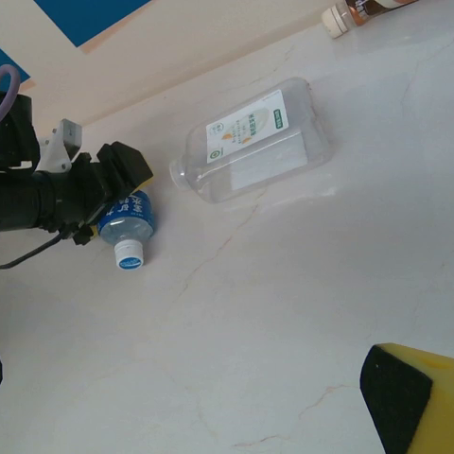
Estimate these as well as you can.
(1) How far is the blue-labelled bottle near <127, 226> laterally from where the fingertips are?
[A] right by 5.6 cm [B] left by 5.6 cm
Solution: [B] left by 5.6 cm
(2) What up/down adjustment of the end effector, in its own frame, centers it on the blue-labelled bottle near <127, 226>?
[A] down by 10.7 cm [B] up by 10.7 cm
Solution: [A] down by 10.7 cm
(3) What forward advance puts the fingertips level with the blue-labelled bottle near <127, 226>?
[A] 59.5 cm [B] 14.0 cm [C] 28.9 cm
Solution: [C] 28.9 cm
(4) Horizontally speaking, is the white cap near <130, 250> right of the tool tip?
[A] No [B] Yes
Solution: [A] No
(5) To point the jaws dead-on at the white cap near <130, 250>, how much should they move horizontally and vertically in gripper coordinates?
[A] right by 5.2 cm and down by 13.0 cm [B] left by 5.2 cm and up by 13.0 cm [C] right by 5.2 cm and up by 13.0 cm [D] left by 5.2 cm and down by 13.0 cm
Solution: [D] left by 5.2 cm and down by 13.0 cm
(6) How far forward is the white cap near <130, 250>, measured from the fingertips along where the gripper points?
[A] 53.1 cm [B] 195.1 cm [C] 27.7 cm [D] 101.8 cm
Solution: [C] 27.7 cm
